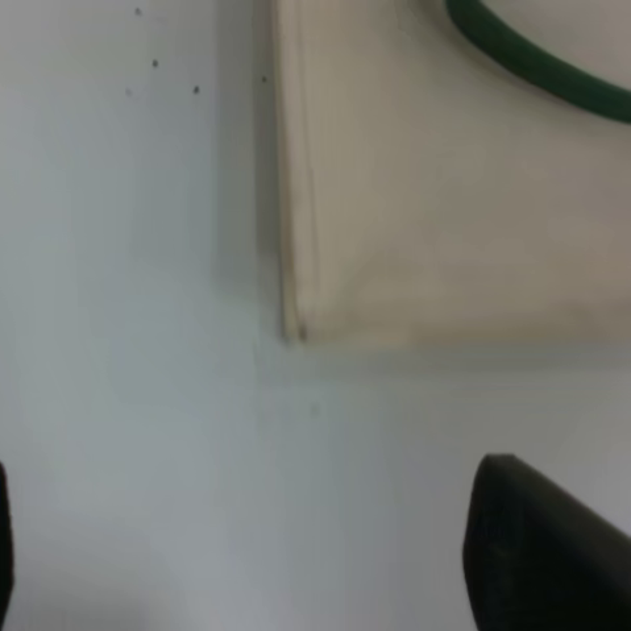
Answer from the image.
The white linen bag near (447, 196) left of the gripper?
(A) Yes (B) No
(B)
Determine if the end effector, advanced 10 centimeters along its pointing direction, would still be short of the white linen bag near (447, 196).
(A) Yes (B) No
(A)
